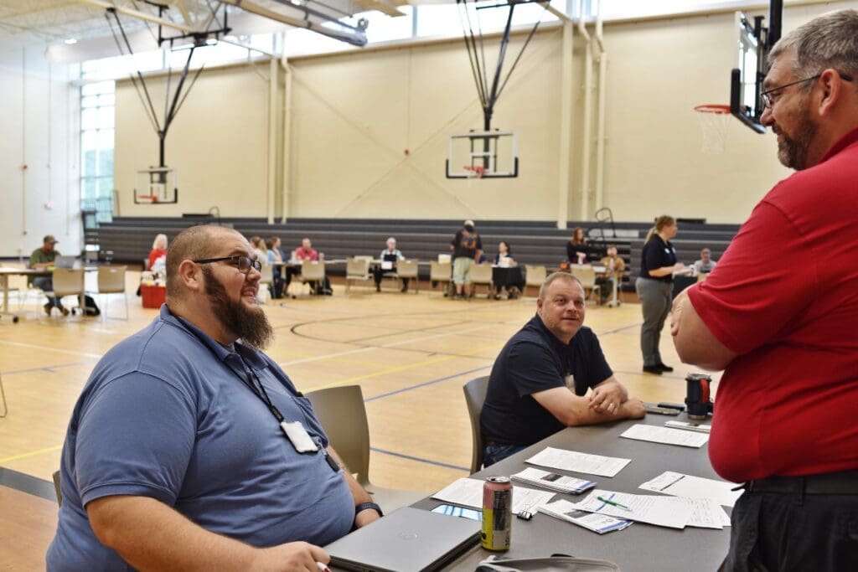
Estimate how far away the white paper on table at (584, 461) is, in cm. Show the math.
Edge pixels: (533, 455), (622, 469)
Actual span ≈ 29.8 cm
Span in the image = √((622 - 533)² + (469 - 455)²) = 90 px
Focal length ≈ 760 px
Depth = focal length × actual span / span in the image = 760 × 29.8 / 90 = 251.6 cm
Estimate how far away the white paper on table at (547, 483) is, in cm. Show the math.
Edge pixels: (516, 473), (589, 490)
Actual span ≈ 22.2 cm
Span in the image = √((589 - 516)² + (490 - 473)²) = 75 px
Depth = focal length × actual span / span in the image = 760 × 22.2 / 75 = 225.0 cm
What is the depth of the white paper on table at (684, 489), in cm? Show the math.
Edge pixels: (649, 479), (739, 496)
Actual span ≈ 27.3 cm
Span in the image = √((739 - 649)² + (496 - 479)²) = 92 px
Depth = focal length × actual span / span in the image = 760 × 27.3 / 92 = 225.5 cm
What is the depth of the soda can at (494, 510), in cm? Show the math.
Edge pixels: (498, 476), (496, 552)
Actual span ≈ 17.7 cm
Span in the image = √((498 - 496)² + (552 - 476)²) = 76 px
Depth = focal length × actual span / span in the image = 760 × 17.7 / 76 = 177.0 cm
